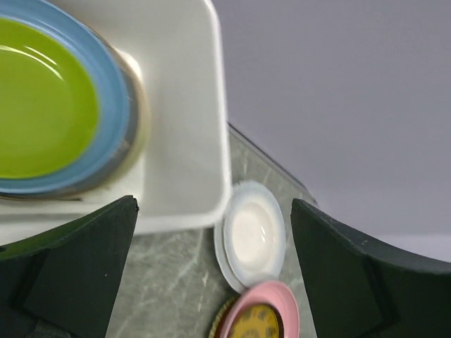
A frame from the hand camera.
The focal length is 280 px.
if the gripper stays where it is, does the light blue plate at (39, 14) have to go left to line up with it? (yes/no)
no
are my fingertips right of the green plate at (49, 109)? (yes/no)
yes
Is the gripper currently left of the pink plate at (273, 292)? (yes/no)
yes
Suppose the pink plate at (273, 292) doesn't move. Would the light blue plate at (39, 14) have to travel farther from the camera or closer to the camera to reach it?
farther
